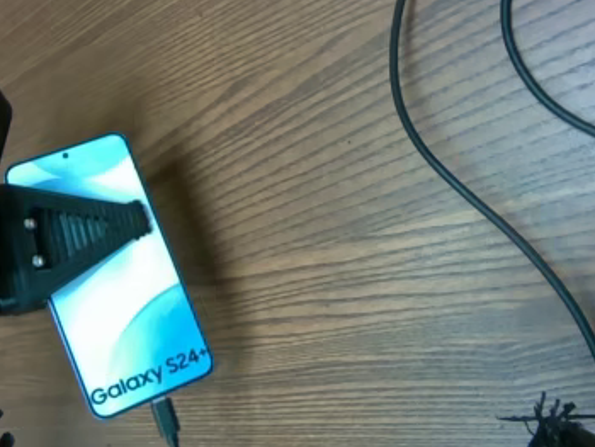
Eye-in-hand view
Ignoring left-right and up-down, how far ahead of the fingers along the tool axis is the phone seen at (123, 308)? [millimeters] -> approx. 200 millimeters
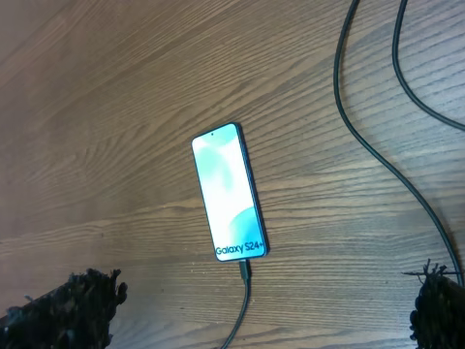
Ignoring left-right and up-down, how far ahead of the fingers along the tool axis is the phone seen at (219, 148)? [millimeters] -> approx. 283 millimeters
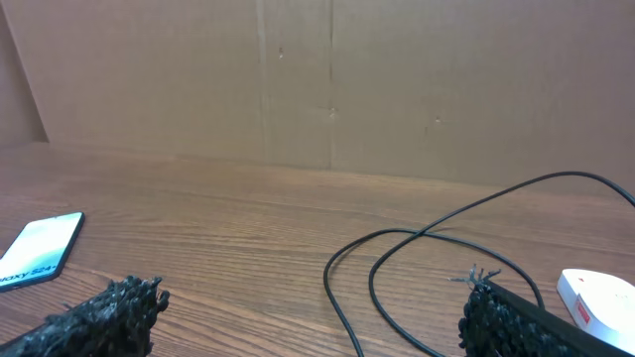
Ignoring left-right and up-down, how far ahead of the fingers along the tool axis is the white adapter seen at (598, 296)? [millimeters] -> approx. 158 millimeters
